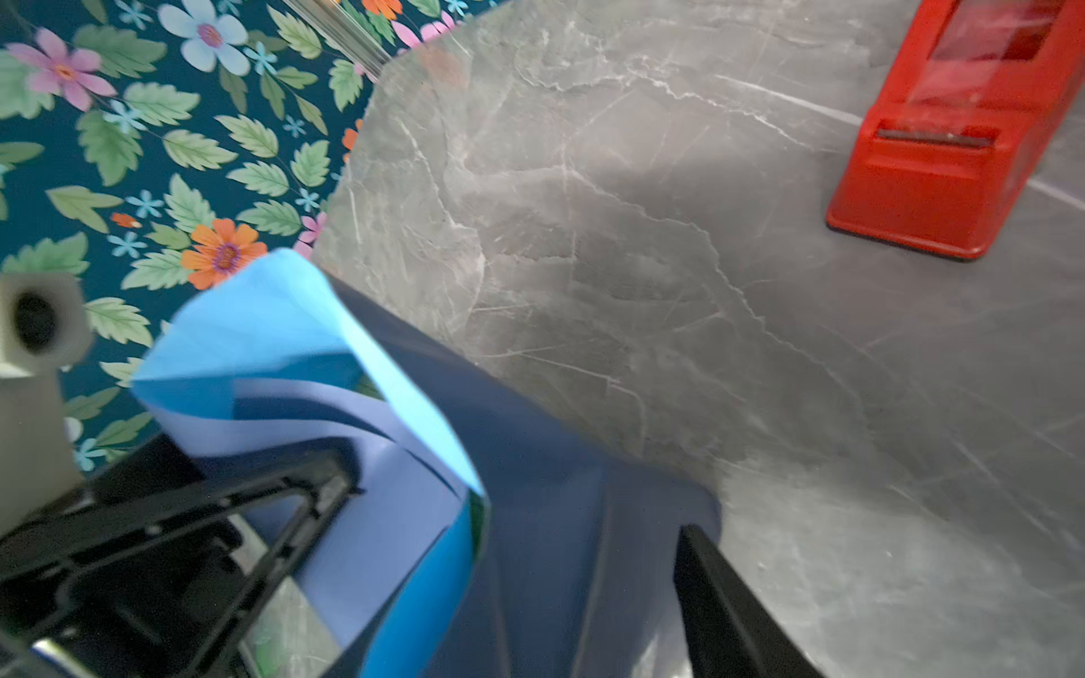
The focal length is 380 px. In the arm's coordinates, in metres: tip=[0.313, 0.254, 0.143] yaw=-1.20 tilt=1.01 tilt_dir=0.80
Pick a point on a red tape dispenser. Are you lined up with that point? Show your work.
Red tape dispenser: pixel (985, 78)
Where the gripper would land if lowered straight down: (704, 522)
Offset right in the picture ≈ 0.137 m
Offset up in the picture ≈ 0.140 m
Picture right, in the arm's axes = (cos(yaw), sin(yaw)) = (cos(-1.20), sin(-1.20)) = (0.362, -0.932)
Picture up, in the arm's axes = (-sin(yaw), cos(yaw)) = (0.932, 0.362)
Move = offset right × picture right + offset up × picture up = 0.137 × (0.362, -0.932) + 0.140 × (0.932, 0.362) = (0.180, -0.077) m
Goal = tip + move = (0.313, 0.254) + (0.180, -0.077) = (0.493, 0.177) m
Length of the move = √(0.180² + (-0.077)²) = 0.196 m
Lined up (within 0.02 m)? 0.196 ≥ 0.02, so no
